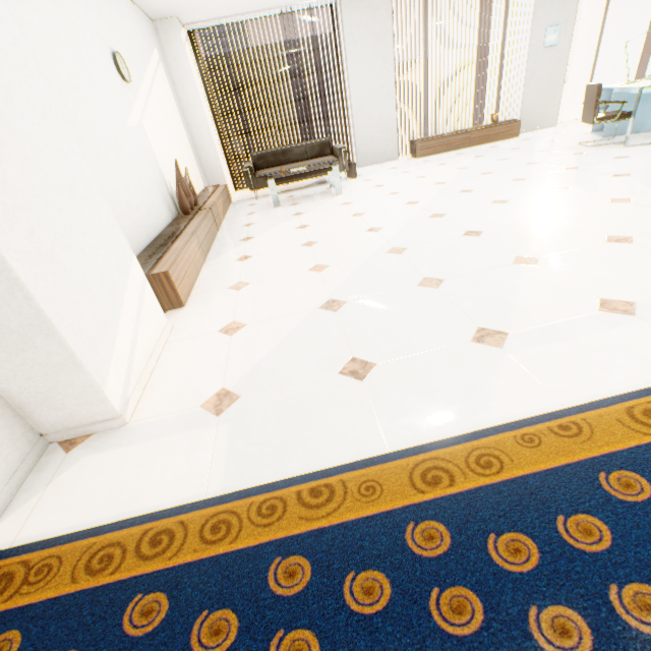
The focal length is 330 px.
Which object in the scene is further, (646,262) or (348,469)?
(646,262)

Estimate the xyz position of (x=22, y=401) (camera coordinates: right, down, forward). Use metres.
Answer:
(-1.43, 0.36, 1.54)

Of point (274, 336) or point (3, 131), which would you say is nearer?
point (3, 131)

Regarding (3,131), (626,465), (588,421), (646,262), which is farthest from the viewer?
(646,262)

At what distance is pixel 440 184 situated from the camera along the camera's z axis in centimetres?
496

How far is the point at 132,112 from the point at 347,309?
3.70 metres

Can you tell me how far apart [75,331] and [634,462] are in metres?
2.28

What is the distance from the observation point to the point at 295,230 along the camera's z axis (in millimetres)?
4215

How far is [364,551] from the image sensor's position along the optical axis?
3.35ft

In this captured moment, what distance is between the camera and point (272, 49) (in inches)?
1967

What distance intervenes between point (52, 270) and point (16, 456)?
0.88m

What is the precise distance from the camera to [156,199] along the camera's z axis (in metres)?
3.89

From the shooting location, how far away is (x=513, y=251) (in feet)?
8.62

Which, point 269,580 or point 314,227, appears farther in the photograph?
point 314,227

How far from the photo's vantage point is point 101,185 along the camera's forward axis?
2758mm

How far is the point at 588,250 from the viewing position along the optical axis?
7.97 feet

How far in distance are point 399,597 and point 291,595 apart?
1.02 ft

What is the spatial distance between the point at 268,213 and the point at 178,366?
390cm

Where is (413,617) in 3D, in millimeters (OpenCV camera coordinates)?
(235, 783, 871)

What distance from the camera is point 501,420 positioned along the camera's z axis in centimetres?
134

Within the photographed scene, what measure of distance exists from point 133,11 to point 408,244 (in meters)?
5.40

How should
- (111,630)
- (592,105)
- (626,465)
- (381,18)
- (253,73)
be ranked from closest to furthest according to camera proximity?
(111,630)
(626,465)
(592,105)
(381,18)
(253,73)

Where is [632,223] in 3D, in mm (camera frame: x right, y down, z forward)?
(2538, -846, 2693)
